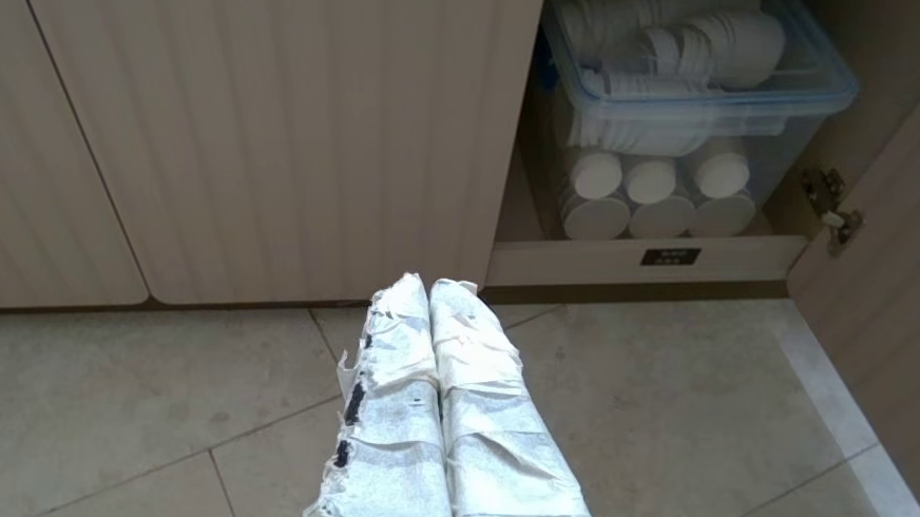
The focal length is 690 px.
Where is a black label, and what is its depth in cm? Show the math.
Position in the image: (681, 255)
Opposite edges: (643, 256), (697, 256)
Span in pixels = 697 - 643 = 54 px
Physical span ≈ 7.0 cm
Depth = focal length · physical span / span in pixels = 690 · 7.0 / 54 = 89.4 cm
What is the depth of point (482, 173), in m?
0.727
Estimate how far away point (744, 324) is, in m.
0.940
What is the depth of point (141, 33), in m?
0.580
